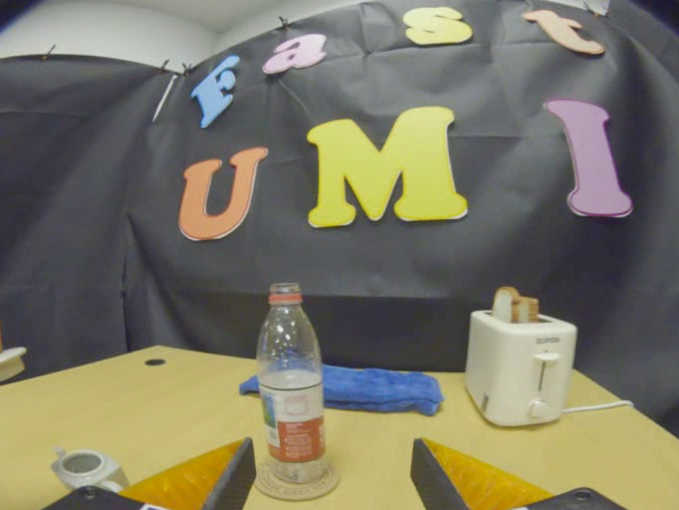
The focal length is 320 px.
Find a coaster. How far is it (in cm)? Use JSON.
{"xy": [288, 491], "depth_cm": 28.2}
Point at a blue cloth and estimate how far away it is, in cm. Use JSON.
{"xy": [358, 388], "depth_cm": 54.3}
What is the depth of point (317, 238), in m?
0.702
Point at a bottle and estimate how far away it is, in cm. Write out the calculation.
Position in the image: (288, 352)
Opposite edges: (259, 385), (321, 381)
Size in the image = sqrt((321 - 259)^2 + (385 - 381)^2) = 62 px
True size ≈ 6.0 cm
Distance from the camera = focal length * true size / size in the image = 320 * 6.0 / 62 = 31.0 cm
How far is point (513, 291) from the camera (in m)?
0.462
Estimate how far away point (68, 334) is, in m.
0.813
